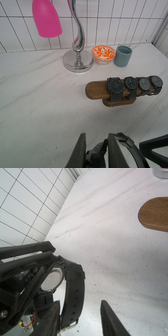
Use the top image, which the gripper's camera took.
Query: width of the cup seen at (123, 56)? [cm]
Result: 7
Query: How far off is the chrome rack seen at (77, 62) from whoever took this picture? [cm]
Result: 42
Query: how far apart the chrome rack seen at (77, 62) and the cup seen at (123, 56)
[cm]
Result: 20
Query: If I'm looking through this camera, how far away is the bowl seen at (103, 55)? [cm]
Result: 48
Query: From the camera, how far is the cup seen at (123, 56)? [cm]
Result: 42
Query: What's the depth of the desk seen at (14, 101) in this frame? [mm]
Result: 304
